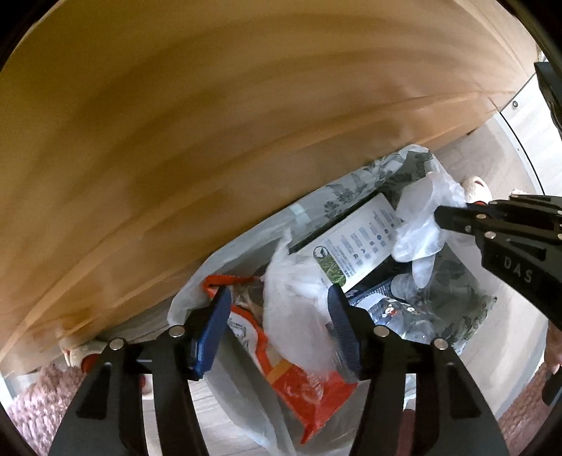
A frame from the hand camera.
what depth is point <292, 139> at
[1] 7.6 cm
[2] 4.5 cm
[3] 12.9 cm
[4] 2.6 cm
1
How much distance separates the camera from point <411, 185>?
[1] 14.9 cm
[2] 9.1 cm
1
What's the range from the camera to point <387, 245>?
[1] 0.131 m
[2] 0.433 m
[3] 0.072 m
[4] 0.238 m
4
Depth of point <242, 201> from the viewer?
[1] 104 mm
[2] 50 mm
1
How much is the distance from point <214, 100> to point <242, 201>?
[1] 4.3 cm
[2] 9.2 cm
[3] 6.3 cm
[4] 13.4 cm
3
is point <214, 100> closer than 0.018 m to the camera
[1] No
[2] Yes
1
